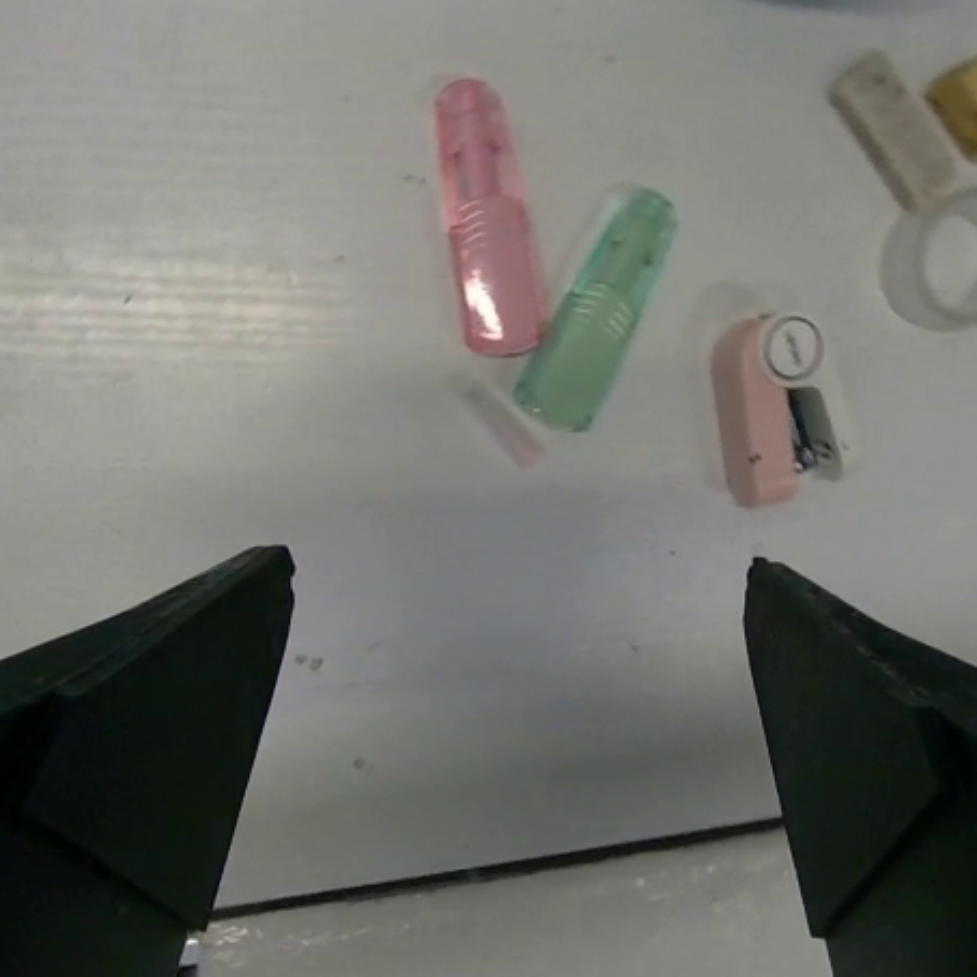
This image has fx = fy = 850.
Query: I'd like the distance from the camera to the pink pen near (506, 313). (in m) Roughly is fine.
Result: Approx. 0.27 m
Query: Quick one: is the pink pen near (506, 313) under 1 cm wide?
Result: No
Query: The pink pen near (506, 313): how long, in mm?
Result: Approx. 84 mm
